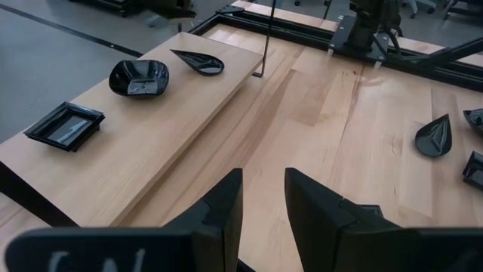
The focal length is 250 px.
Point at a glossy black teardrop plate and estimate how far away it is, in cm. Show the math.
Position in the image: (433, 140)
Endpoints: (428, 124), (443, 154)
Size in pixels = sqrt((443 - 428)^2 + (154 - 124)^2) = 34 px
Physical size: about 5.4 cm
Distance = focal length * physical size / size in pixels = 250 * 5.4 / 34 = 39.7 cm
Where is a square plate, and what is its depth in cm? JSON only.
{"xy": [68, 125], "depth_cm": 30.4}
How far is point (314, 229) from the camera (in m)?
0.07
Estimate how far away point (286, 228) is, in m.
0.29
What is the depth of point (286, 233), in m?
0.29
